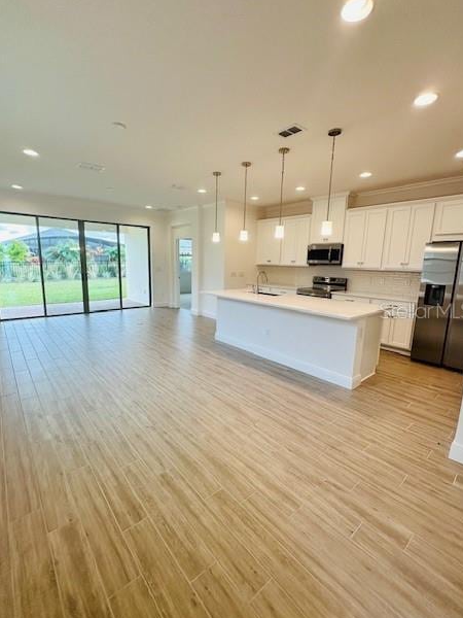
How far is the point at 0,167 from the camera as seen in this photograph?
14.4ft

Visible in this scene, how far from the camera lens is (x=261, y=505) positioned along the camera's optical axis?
1729 mm

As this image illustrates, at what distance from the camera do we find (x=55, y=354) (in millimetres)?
4234

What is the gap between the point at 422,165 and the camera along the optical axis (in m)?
3.86

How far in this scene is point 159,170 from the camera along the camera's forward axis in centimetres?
435

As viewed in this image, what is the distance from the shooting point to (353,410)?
2.89 m

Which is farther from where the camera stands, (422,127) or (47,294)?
(47,294)

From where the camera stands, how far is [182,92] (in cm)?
232

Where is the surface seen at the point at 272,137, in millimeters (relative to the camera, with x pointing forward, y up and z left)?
(3114, 1952, -464)

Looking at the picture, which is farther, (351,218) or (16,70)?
(351,218)

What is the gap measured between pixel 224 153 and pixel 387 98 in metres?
1.94

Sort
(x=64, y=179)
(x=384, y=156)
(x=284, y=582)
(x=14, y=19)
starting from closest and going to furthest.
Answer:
1. (x=284, y=582)
2. (x=14, y=19)
3. (x=384, y=156)
4. (x=64, y=179)

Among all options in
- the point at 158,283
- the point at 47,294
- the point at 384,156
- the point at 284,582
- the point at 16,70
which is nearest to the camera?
the point at 284,582

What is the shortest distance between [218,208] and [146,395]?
16.0 ft

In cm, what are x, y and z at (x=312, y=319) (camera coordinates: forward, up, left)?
(372, -15, -110)

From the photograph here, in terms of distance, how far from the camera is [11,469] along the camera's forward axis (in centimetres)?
197

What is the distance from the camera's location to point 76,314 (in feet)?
23.3

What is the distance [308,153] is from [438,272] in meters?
2.61

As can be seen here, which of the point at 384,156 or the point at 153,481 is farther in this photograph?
the point at 384,156

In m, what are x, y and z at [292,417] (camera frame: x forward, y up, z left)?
(2.71, -1.08, -0.61)

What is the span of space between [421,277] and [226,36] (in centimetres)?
417

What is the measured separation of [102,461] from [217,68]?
3086mm

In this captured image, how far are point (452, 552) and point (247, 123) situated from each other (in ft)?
11.9
